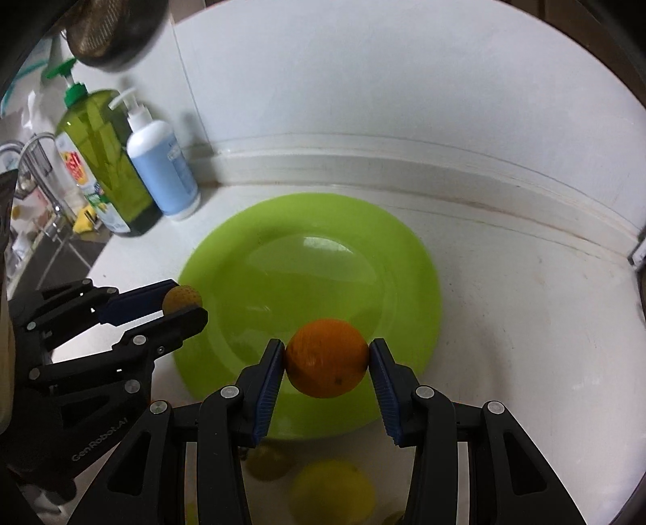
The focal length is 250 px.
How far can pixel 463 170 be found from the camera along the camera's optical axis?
0.733 ft

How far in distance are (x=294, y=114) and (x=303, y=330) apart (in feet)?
0.773

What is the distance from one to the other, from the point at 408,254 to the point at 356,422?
134mm

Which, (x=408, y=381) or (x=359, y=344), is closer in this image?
(x=408, y=381)

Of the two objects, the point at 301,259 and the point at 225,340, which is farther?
the point at 301,259

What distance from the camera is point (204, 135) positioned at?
266mm

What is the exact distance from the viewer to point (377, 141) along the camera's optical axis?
238 millimetres

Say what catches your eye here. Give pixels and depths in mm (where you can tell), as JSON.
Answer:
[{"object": "lime-green plate", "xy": [323, 259], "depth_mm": 217}, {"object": "green soap bottle", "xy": [105, 162]}]

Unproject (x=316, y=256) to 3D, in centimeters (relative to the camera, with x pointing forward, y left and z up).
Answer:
(22.0, 0.8, 1.9)

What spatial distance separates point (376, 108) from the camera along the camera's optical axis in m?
0.206

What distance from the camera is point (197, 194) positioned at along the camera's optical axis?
281 mm

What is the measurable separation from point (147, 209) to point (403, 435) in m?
0.366

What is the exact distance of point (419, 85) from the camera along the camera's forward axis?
0.173 m

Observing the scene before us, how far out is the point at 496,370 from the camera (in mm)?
151

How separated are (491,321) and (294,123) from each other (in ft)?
0.922

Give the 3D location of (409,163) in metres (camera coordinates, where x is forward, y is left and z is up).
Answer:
(0.238, -0.089, 0.123)

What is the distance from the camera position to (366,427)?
14.3 cm
